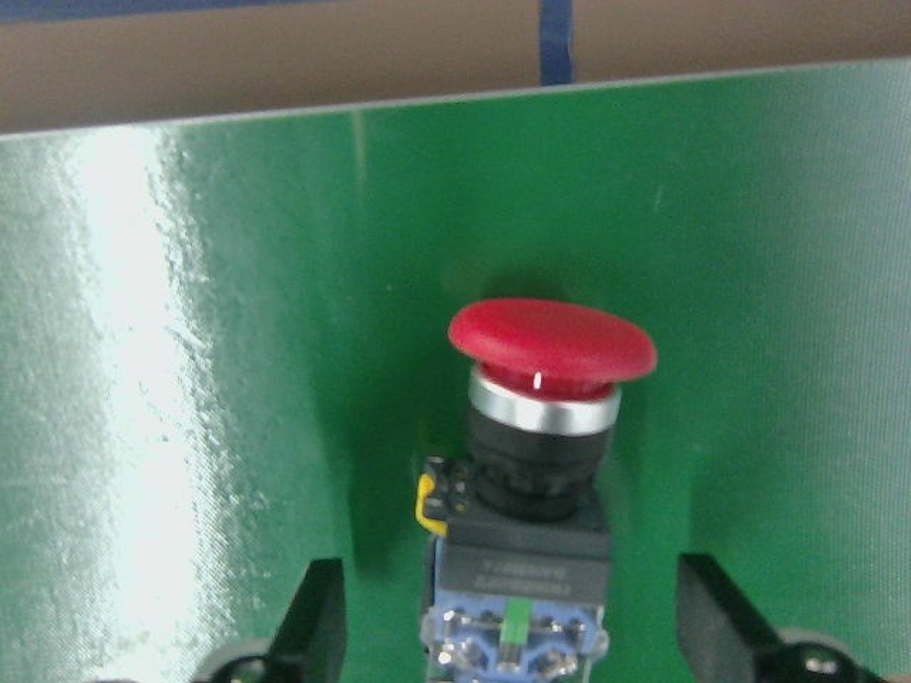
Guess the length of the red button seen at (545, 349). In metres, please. About 0.041 m.
